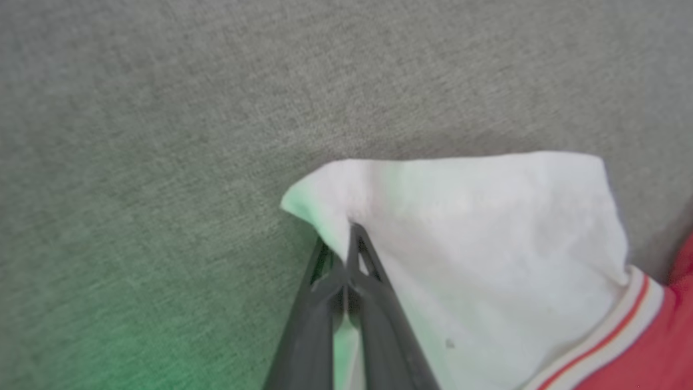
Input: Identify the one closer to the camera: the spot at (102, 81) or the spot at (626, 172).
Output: spot at (102, 81)
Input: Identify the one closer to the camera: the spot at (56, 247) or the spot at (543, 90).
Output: spot at (56, 247)
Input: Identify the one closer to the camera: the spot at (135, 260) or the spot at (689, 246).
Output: spot at (135, 260)
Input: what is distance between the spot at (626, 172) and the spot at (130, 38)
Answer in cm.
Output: 21.2
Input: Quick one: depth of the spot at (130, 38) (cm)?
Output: 10.0
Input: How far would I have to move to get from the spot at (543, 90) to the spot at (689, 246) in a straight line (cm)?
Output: 12.0
